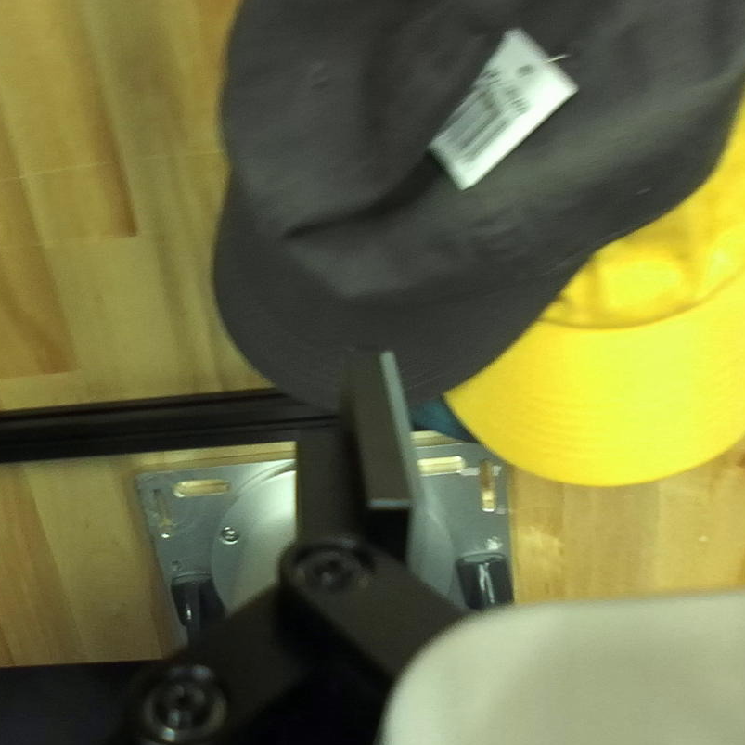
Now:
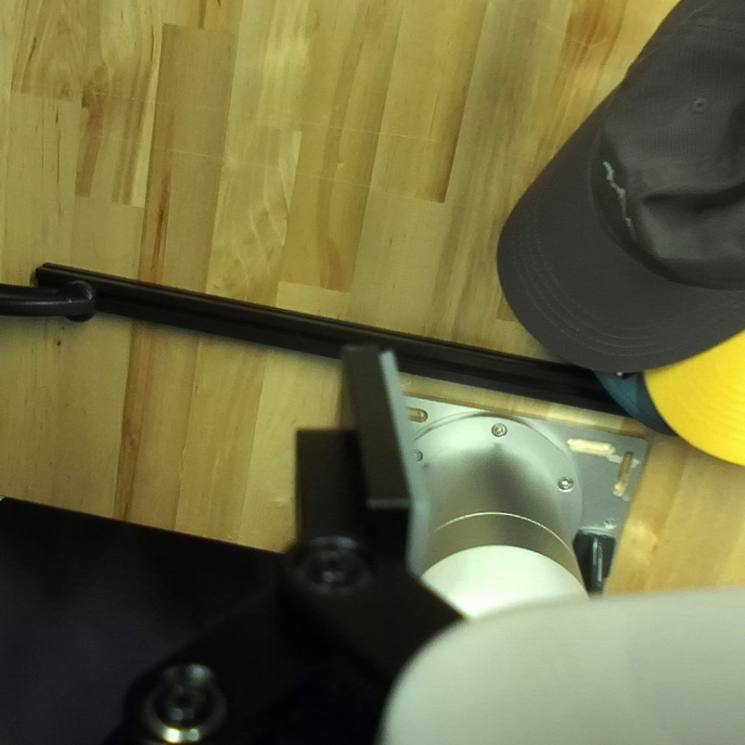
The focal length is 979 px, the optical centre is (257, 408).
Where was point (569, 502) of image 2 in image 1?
[432, 533]
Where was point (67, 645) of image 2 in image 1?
[24, 738]
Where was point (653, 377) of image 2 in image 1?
[453, 397]
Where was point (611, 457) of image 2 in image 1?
[465, 471]
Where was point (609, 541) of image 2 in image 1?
[497, 562]
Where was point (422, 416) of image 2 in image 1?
[224, 485]
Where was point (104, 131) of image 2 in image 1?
out of view
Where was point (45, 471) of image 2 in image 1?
out of view
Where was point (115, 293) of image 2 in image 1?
out of view
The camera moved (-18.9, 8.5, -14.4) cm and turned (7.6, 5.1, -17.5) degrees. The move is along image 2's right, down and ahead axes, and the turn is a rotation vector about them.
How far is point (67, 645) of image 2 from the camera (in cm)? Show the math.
Same point in image 1: (24, 738)
Lens distortion: small
Corrected for the turn = (24, 738) rotated by (-7.6, -5.1, 17.5) degrees = (-202, 792)
Disparity in x = -202 - 67 = -269 px
Pixels from centre = -202 - 257 = -459 px
Depth = (focal length * move right - pixels from centre * move ahead) / disparity = (979 * (-18.9) - (-459) * (-14.4)) / (-269) = (-18503.1 - 6609.6) / (-269) = -25112.7 / (-269) = 93.4 cm
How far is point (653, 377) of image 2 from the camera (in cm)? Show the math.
Same point in image 1: (453, 397)
Lens distortion: small
Corrected for the turn = (453, 397) rotated by (-7.6, -5.1, 17.5) degrees = (341, 571)
Disparity in x = 341 - 653 = -312 px
Pixels from centre = 341 - 257 = 84 px
Depth = (focal length * move right - pixels from centre * move ahead) / disparity = (979 * (-18.9) - 84 * (-14.4)) / (-312) = (-18503.1 - (-1209.6)) / (-312) = -17293.5 / (-312) = 55.4 cm
